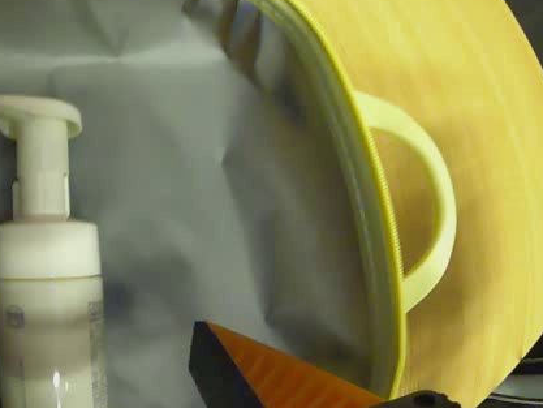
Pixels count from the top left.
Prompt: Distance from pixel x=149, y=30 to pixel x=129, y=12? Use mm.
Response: 18 millimeters

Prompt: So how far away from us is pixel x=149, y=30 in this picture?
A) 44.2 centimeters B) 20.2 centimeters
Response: B

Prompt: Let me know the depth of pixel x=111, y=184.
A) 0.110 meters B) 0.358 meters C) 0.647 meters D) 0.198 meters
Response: D

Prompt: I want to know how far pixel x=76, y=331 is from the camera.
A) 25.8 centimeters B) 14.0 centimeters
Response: B

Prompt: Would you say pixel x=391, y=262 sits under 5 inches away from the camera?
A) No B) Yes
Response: A

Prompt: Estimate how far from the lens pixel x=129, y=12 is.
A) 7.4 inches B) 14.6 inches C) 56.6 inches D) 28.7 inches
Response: A

